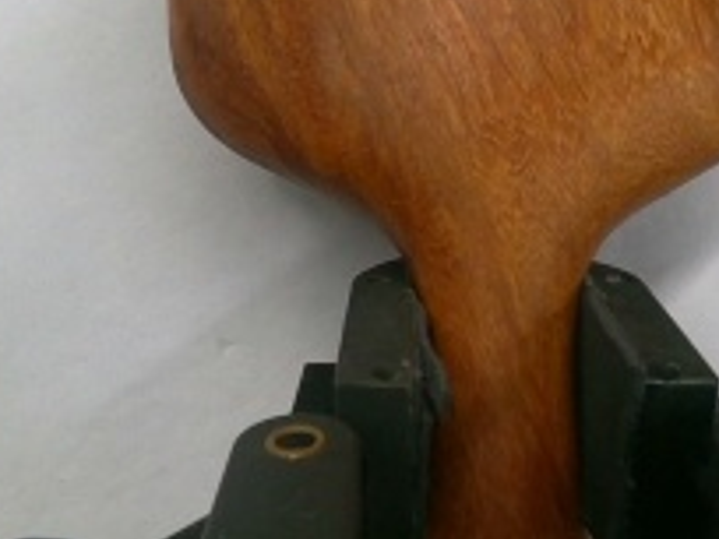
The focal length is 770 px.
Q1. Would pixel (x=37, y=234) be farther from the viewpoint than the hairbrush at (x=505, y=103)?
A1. yes

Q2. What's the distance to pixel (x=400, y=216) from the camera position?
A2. I'd say 0.091 m.

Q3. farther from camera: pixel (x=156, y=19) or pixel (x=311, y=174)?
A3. Pixel (x=156, y=19) is the farther one.

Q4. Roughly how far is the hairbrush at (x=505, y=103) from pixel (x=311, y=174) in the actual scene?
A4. I'd say 0.024 m.

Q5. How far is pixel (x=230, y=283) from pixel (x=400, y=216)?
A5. My estimate is 0.043 m.

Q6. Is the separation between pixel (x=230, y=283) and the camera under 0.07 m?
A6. no

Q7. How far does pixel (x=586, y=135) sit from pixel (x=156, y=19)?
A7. Roughly 0.085 m in a straight line.

